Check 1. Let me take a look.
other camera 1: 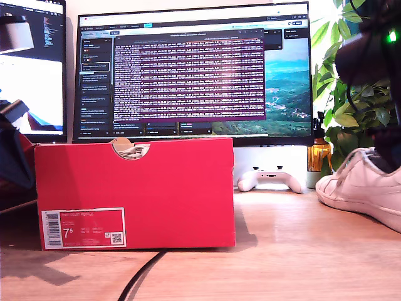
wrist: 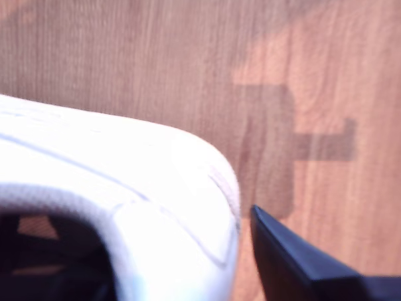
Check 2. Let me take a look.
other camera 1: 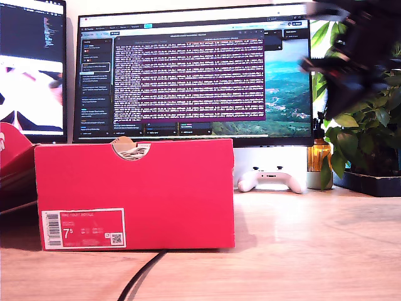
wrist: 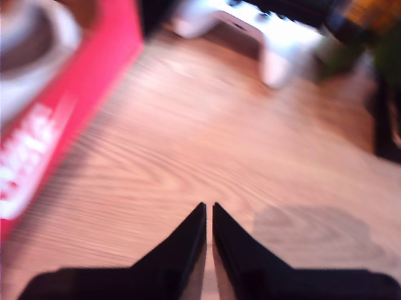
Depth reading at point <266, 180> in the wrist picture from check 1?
16.2 cm
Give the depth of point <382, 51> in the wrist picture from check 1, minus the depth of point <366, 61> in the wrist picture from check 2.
-22.7 cm
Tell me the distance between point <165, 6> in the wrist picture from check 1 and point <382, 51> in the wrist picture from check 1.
11.2 cm
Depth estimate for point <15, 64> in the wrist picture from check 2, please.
21.4 cm
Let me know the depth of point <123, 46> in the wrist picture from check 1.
15.6 cm
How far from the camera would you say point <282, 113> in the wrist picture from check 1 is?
15.8 cm
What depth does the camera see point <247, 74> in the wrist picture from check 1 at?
15.7 cm
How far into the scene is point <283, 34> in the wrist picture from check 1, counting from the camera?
15.4 cm
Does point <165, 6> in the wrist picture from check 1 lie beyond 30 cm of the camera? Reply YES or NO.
NO
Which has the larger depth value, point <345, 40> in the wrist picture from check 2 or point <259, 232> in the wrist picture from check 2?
point <345, 40> in the wrist picture from check 2
